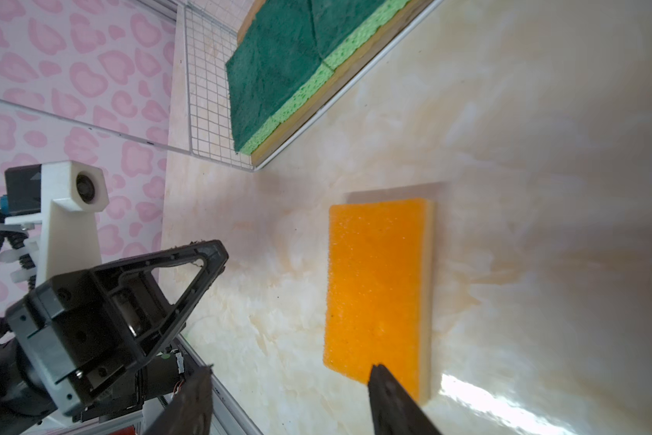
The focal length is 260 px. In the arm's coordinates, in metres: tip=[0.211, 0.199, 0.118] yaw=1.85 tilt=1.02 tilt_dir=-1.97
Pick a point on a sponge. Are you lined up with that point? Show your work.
Sponge: pixel (374, 280)
Going straight down, the gripper lands at: (412, 333)
Offset right in the image: about -0.024 m
Offset up in the image: about 0.028 m
Image right, in the arm's axes = (cos(yaw), sin(yaw)) = (cos(1.85), sin(1.85)) = (-0.276, 0.961)
Image up, in the arm's axes = (-sin(yaw), cos(yaw)) = (-0.961, -0.276)
Move = offset right * image right + offset up * image up = -0.024 * (-0.276, 0.961) + 0.028 * (-0.961, -0.276) = (-0.020, -0.031) m
Target = tip + move = (0.211, 0.199) + (-0.020, -0.031) = (0.191, 0.168) m
Distance to move = sqrt((-0.020)^2 + (-0.031)^2) = 0.037 m
Lined up (within 0.02 m)? 0.037 >= 0.02, so no
